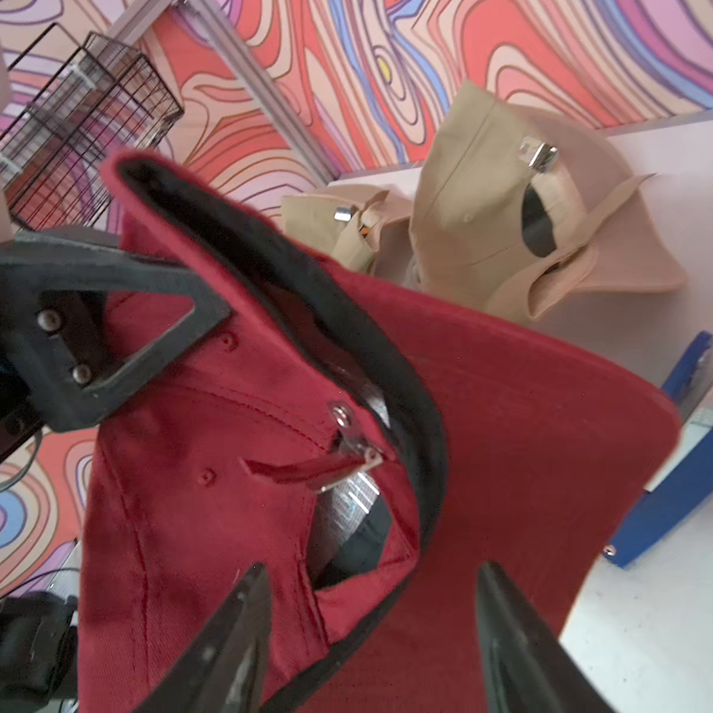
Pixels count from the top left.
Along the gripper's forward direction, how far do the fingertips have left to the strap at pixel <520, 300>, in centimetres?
For the fingertips to be even with the strap at pixel <520, 300>, the arm must advance 18.4 cm.

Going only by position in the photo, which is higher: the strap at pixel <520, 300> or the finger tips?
In the photo, the strap at pixel <520, 300> appears higher than the finger tips.

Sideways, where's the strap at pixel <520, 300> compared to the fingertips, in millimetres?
The lateral offset of the strap at pixel <520, 300> from the gripper fingertips is 91 mm to the right.

